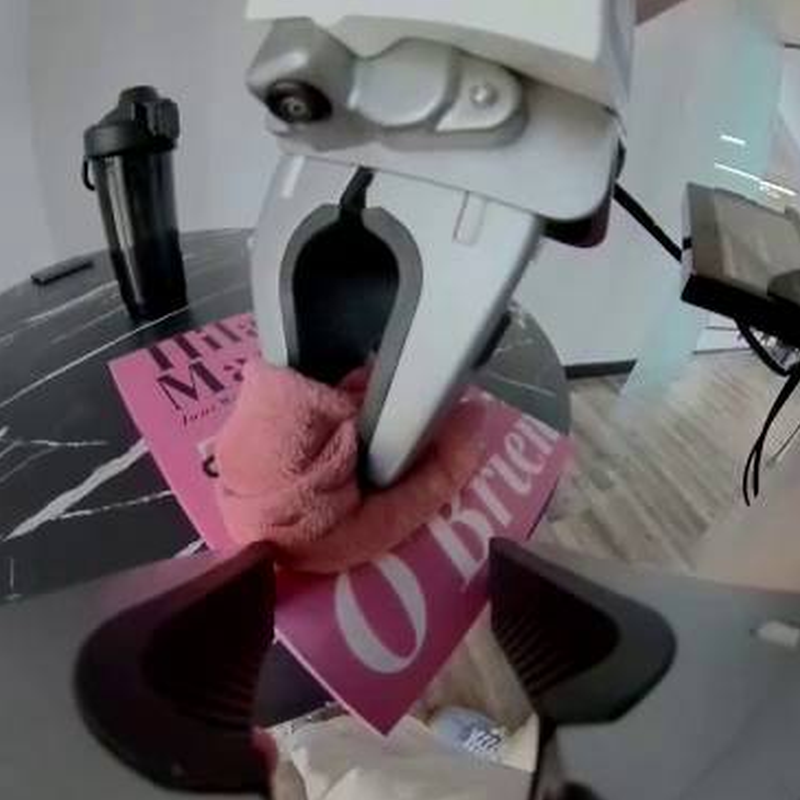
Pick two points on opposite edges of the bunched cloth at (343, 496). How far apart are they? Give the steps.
Actual size: about 7.3 cm
Edge pixels: (338, 570), (354, 371)
Size in the image = sqrt((354 - 338)^2 + (570 - 371)^2) = 200 px
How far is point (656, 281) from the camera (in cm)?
125.0
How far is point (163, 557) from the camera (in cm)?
12.2
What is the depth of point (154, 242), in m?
0.268
